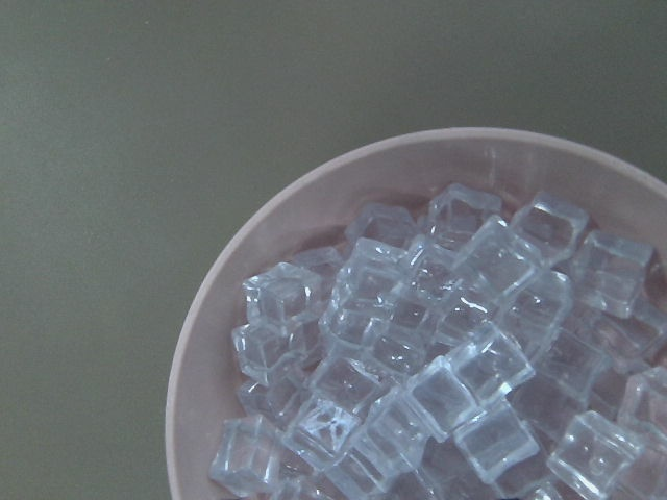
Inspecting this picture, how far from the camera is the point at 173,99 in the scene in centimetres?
28.2

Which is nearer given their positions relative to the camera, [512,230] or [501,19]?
[512,230]

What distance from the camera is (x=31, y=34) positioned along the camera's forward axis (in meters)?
0.304

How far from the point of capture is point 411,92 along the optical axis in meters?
0.255

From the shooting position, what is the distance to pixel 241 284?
18.5cm

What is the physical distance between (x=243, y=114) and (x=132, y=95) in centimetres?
7.2

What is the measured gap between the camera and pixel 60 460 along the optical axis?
0.287m

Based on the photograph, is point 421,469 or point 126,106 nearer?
point 421,469

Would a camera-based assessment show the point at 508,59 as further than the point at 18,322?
No

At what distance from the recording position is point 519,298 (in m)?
0.183

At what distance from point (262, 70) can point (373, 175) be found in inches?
5.20

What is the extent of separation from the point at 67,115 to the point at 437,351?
0.260 metres

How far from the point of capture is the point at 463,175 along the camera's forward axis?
0.605ft

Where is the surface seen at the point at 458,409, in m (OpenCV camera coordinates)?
(0.047, 0.059, 0.182)

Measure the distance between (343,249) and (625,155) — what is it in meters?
0.147

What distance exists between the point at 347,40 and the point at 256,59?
0.171 ft

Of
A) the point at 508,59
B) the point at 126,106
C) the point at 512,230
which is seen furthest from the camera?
the point at 126,106

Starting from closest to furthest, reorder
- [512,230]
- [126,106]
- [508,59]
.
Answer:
[512,230], [508,59], [126,106]

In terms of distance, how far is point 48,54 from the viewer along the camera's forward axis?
11.85 inches

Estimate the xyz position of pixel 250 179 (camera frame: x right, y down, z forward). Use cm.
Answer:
(-4.6, -4.1, 27.0)

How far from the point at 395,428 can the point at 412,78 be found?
0.174m

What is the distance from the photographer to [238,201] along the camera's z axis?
271 mm

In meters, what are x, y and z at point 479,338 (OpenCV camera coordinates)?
(0.056, 0.033, 0.187)
